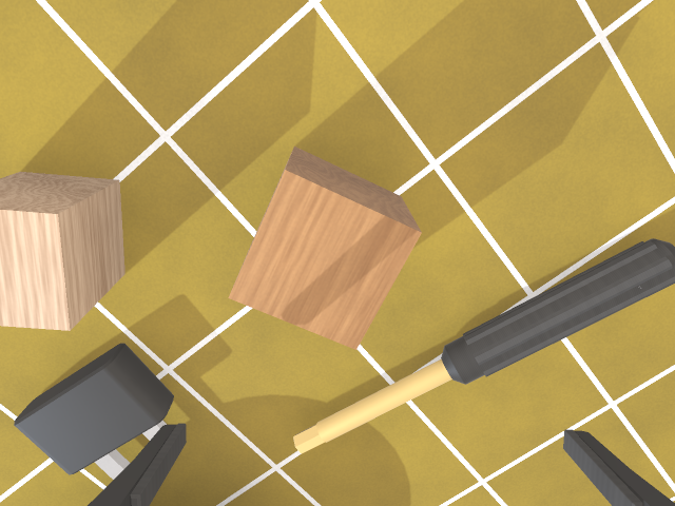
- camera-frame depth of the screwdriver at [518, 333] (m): 0.16
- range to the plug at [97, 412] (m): 0.16
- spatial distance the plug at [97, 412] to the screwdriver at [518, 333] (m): 0.14
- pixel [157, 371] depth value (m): 0.18
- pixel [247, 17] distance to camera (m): 0.14
